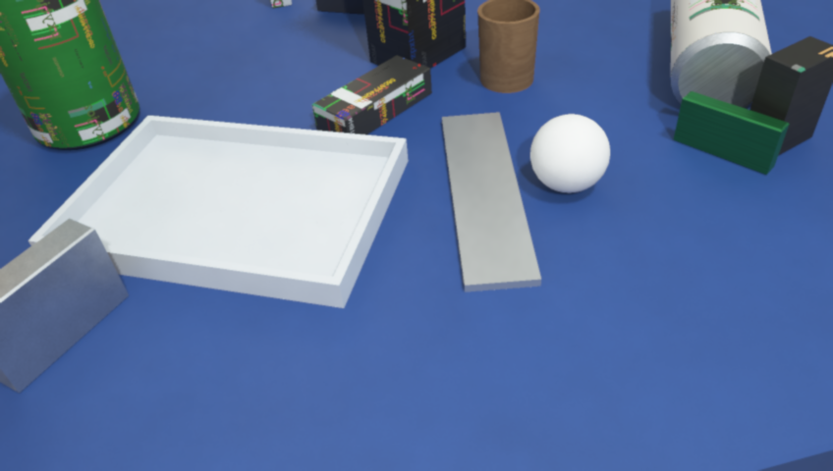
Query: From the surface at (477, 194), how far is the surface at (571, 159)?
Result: 5 centimeters
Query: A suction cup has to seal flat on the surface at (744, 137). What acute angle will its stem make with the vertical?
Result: 90°
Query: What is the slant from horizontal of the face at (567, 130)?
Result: 21°
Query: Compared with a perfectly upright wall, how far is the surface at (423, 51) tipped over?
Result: 0°
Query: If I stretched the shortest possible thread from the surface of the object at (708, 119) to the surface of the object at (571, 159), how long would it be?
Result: 5 centimeters
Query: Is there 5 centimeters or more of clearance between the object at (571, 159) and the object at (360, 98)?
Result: yes
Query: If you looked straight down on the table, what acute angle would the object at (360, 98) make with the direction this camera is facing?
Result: 46°
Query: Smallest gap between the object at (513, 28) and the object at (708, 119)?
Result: 10 centimeters
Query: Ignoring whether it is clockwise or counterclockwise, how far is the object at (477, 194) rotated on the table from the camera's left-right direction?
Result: 87°
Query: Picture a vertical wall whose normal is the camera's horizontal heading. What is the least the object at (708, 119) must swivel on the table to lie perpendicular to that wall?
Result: 44°
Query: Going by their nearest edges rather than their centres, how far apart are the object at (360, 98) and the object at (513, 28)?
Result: 3 centimeters
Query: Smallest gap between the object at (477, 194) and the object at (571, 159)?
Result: 1 centimeter
